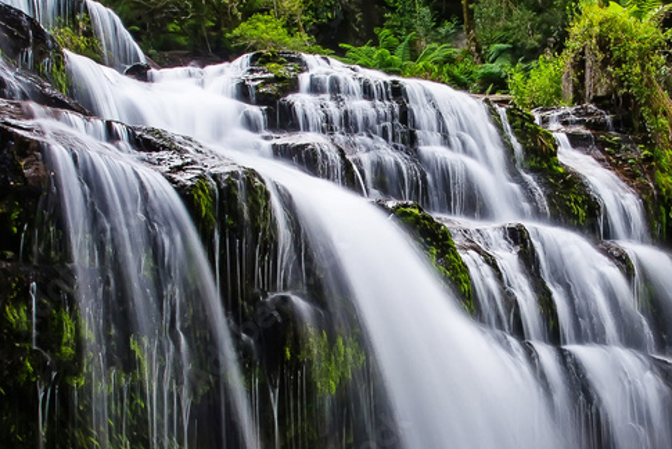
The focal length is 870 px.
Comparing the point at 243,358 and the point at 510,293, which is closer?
the point at 243,358

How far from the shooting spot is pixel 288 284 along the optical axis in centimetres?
716

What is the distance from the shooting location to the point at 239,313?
6.84m

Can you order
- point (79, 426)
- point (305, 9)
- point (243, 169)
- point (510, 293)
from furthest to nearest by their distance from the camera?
point (305, 9), point (510, 293), point (243, 169), point (79, 426)

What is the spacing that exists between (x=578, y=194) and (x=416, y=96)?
298cm

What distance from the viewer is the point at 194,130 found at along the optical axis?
1192 cm

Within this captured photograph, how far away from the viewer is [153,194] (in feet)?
23.0

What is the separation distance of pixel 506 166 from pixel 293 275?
5483 mm

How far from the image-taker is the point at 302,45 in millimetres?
21375

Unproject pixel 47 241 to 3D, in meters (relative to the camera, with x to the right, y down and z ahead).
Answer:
(-2.07, 0.14, 6.47)

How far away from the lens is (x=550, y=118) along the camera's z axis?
13.2m

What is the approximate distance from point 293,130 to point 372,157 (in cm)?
156

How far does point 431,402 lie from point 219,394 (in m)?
1.82

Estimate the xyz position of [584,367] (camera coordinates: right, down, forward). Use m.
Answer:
(2.43, 1.40, 8.27)

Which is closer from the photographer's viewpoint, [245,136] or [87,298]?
[87,298]

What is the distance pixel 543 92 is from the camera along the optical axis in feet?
52.0

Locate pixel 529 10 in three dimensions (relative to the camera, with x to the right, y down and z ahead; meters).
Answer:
(4.88, -5.32, 22.08)

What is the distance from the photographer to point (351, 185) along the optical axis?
10.4m

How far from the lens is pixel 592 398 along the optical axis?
813cm

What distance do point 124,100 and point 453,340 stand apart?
6.59 metres

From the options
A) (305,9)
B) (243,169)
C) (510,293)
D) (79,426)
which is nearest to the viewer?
(79,426)

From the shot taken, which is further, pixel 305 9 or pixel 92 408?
pixel 305 9

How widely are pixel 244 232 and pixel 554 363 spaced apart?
3280 mm
